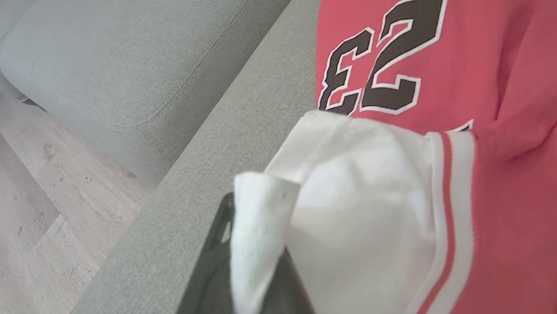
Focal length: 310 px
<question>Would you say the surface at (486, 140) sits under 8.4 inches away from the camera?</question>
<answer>Yes</answer>
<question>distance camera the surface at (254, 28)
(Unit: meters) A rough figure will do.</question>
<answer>0.50 meters or so.</answer>
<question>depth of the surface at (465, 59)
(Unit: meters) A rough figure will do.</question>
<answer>Somewhere near 0.19 meters.</answer>
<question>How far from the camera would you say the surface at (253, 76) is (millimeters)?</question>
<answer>I'd estimate 341 millimeters.</answer>
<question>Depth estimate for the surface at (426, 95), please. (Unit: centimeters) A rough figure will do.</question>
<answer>It's roughly 19 centimeters from the lens.</answer>
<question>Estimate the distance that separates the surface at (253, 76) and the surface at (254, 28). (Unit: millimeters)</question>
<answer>roughly 198 millimeters</answer>
